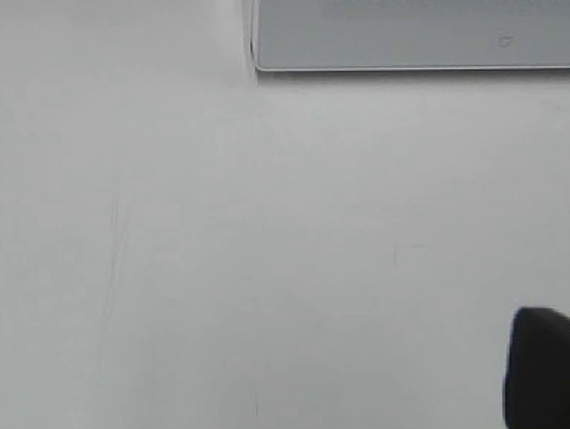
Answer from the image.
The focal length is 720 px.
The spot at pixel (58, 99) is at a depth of 51.0 cm.
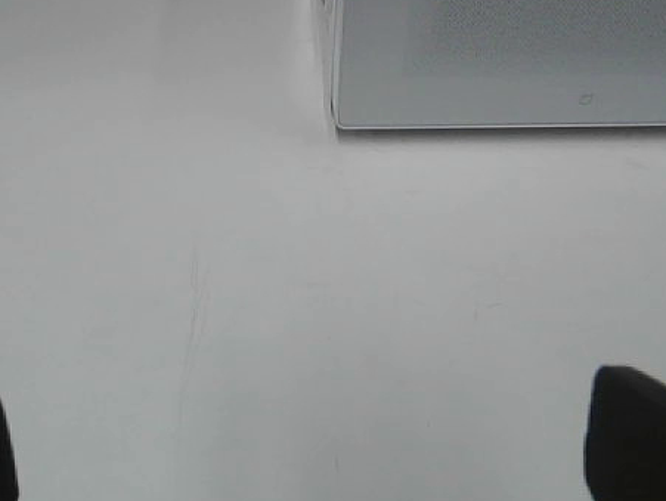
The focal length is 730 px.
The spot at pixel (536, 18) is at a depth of 47.6 cm.
